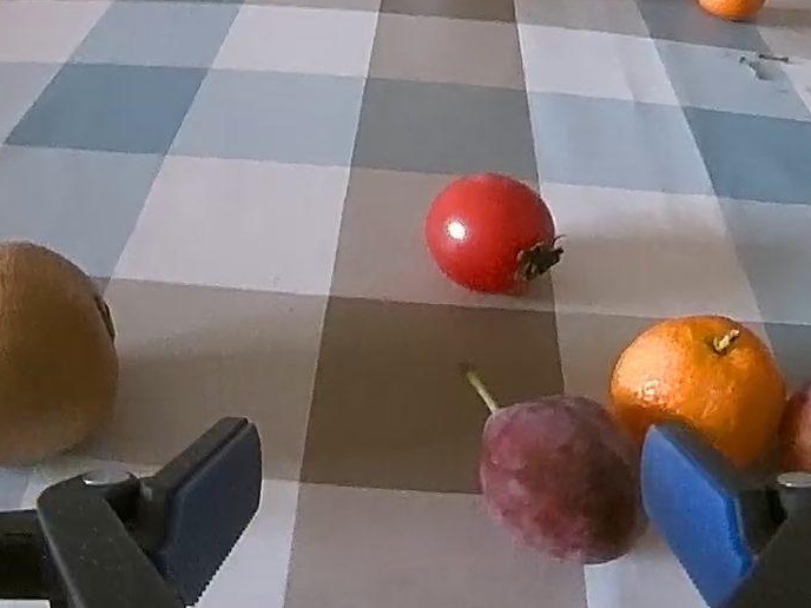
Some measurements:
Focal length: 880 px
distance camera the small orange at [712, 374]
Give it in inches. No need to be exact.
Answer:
8 inches
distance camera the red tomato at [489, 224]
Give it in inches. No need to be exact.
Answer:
9 inches
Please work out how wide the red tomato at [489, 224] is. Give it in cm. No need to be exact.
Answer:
3 centimetres
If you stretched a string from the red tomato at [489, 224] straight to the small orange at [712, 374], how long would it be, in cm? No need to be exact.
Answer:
7 centimetres
